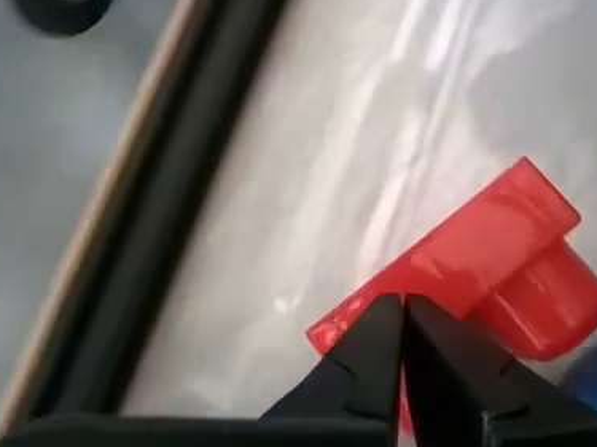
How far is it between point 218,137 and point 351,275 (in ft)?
0.19

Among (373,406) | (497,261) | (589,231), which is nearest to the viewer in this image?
(373,406)

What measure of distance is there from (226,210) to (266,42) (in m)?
0.05

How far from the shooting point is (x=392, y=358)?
7.4 cm

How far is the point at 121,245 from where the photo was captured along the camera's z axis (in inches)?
5.68

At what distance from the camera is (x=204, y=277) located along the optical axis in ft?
0.49

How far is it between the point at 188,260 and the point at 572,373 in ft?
0.35

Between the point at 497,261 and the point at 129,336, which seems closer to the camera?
the point at 497,261

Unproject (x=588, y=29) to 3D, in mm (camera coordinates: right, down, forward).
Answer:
(84, -56, 143)

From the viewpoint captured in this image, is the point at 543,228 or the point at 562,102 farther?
the point at 562,102

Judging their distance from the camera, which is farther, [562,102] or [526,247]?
[562,102]

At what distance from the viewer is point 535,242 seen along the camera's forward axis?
0.351 feet

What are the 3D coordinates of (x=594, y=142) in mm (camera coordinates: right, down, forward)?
(82, -23, 137)

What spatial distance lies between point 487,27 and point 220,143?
3.42 inches

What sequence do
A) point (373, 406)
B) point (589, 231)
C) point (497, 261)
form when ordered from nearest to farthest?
point (373, 406), point (497, 261), point (589, 231)

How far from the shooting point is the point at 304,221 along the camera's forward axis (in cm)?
14.8

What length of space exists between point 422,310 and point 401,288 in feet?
0.06

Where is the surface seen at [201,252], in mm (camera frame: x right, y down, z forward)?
(-28, 8, 152)

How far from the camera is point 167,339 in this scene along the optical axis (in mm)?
149

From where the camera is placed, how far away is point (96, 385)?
0.14 metres

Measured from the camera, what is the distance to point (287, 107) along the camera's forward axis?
0.512ft

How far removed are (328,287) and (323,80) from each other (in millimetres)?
62

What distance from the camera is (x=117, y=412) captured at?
147mm
